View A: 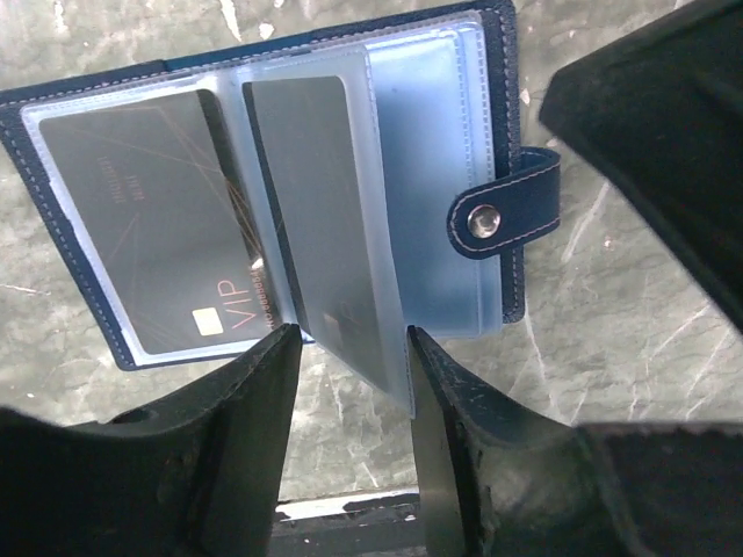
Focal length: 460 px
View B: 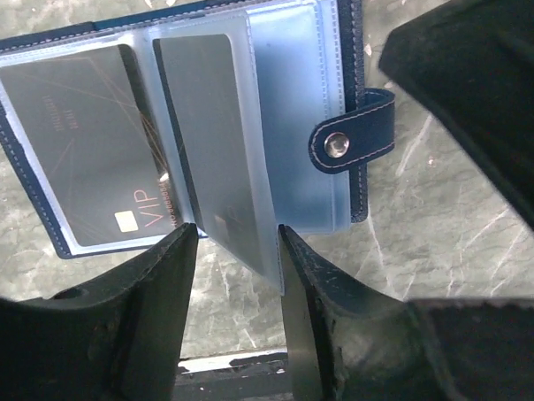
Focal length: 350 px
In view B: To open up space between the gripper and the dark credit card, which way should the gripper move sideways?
Right
